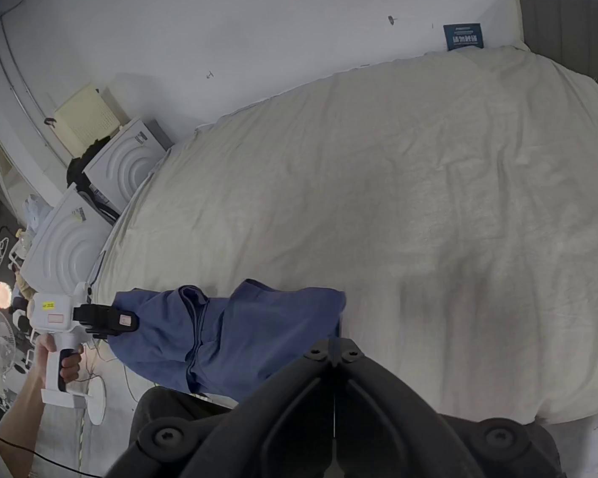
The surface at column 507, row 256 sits 19.9 cm from the camera.
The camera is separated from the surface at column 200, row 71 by 108.9 cm.
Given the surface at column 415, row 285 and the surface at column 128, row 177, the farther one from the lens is the surface at column 128, row 177.
